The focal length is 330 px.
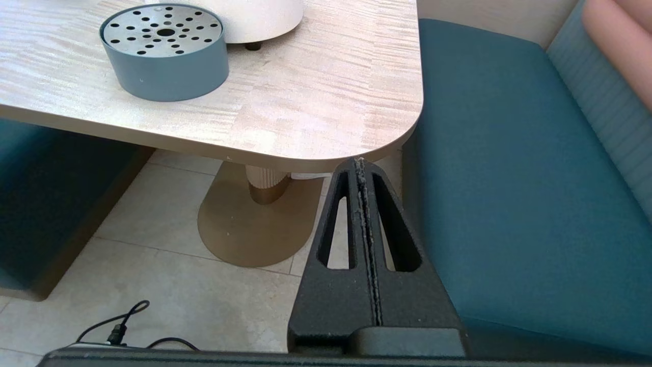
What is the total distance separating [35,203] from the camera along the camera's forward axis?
755 millimetres

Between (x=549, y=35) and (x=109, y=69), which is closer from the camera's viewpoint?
(x=109, y=69)

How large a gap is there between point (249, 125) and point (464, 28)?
1.26 m

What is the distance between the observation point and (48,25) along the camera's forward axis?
0.43 m

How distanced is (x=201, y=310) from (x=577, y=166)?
107.3cm

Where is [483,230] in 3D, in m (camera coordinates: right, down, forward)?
(0.327, 0.091, 0.669)

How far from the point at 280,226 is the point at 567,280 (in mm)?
782

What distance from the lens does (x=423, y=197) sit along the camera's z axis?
2.455 ft

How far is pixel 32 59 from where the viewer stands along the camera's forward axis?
37.4 cm

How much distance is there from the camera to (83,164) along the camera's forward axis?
0.88m

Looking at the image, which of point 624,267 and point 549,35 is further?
point 549,35

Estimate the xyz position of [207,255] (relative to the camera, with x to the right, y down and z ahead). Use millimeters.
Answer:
(-366, 213, 1005)

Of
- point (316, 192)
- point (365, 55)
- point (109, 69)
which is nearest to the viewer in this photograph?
point (109, 69)

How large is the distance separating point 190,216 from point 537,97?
1176mm

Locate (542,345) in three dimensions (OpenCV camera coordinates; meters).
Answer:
(0.402, 0.296, 0.595)

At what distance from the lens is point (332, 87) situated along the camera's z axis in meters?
0.39

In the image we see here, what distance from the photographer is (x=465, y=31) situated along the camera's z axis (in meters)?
1.26

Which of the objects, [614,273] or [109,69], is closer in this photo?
[109,69]

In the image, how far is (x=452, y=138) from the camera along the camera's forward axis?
0.84 meters

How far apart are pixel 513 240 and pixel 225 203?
0.87 m

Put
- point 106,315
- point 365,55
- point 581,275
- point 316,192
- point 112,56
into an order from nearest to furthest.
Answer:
point 112,56 → point 365,55 → point 581,275 → point 106,315 → point 316,192

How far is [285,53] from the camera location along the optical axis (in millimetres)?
425

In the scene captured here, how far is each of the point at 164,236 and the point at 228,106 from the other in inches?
32.77
